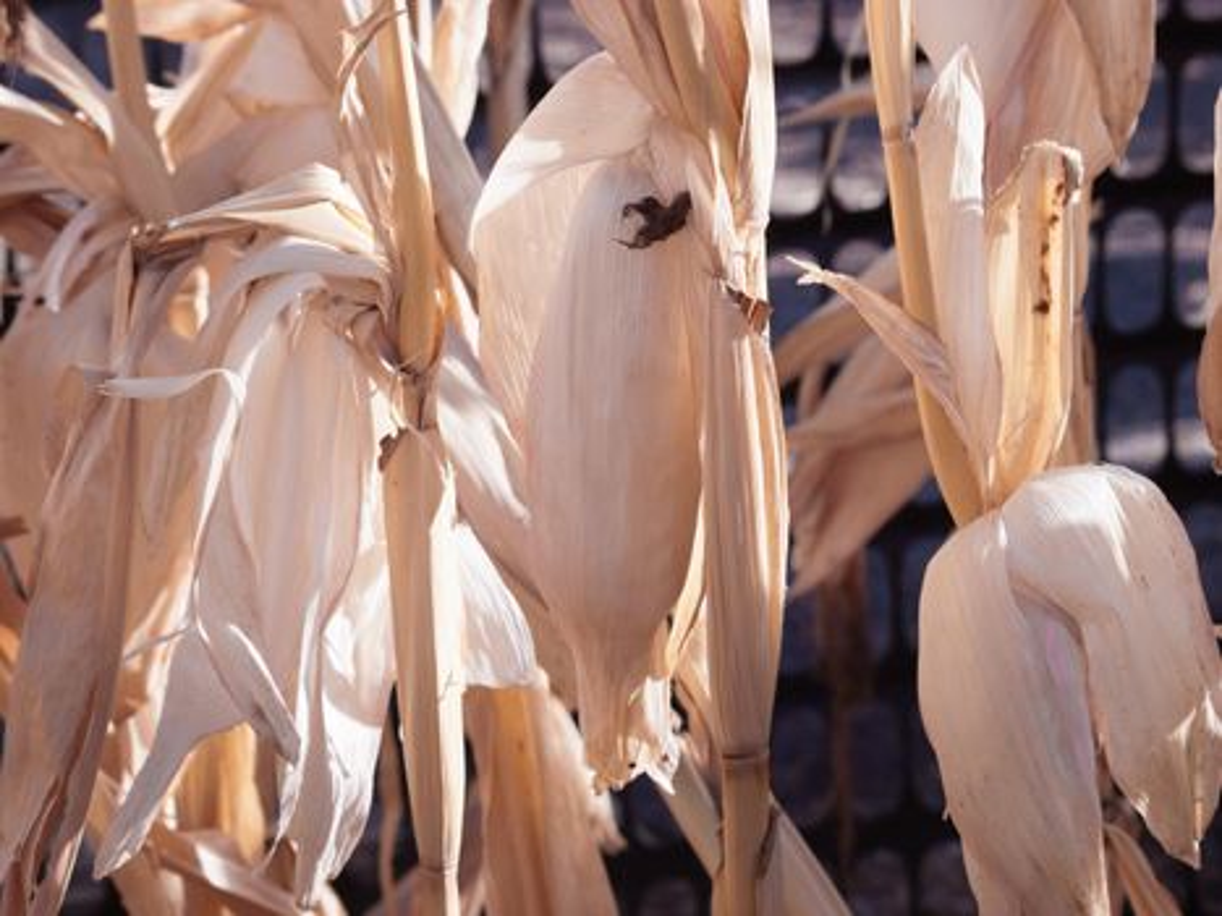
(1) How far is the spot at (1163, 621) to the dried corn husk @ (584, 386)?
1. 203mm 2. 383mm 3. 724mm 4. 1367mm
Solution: 1. 203mm
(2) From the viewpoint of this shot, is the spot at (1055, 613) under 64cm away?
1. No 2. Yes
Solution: 1. No
